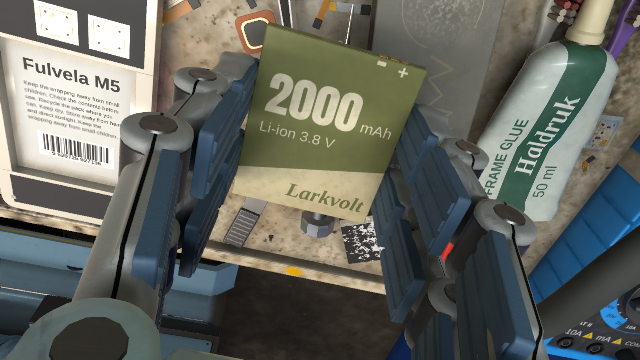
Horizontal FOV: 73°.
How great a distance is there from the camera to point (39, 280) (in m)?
0.94

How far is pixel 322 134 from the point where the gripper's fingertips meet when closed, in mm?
15

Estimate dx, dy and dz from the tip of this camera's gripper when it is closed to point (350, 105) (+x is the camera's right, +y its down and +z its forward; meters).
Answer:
(0.011, -0.020, 0.004)

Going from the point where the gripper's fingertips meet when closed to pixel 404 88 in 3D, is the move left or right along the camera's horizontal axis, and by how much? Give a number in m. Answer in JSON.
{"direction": "right", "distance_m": 0.030}

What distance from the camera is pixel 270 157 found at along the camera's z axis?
16.4 cm

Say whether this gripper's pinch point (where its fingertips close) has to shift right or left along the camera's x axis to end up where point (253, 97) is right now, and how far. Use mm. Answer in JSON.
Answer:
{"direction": "left", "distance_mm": 23}

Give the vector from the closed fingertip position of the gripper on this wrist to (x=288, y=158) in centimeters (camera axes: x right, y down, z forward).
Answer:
(-1.2, -0.2, 1.5)

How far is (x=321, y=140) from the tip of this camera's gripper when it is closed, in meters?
0.01

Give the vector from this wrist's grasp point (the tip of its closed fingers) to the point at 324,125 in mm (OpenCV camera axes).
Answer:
(2, -14, 8)

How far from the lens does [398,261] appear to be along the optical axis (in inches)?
5.27

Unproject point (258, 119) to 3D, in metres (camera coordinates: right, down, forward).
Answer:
(-0.022, -0.022, 0.156)

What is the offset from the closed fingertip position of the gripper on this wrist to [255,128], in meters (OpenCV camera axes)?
(-0.023, -0.013, 0.009)

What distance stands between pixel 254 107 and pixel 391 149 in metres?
0.05

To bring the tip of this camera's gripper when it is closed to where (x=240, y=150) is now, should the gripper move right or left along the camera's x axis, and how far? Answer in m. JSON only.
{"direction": "left", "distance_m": 0.030}

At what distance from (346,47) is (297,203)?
65mm

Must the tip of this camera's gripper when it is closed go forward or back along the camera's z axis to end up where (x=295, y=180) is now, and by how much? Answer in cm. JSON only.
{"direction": "forward", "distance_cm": 2.1}

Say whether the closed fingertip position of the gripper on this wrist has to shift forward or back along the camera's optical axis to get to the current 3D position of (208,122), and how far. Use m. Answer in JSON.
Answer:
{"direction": "back", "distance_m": 0.048}

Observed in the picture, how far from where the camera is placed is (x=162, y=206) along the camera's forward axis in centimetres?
7.2

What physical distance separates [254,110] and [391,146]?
0.05 meters

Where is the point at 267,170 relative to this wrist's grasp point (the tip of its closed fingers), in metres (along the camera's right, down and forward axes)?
(-0.020, 0.002, 0.018)
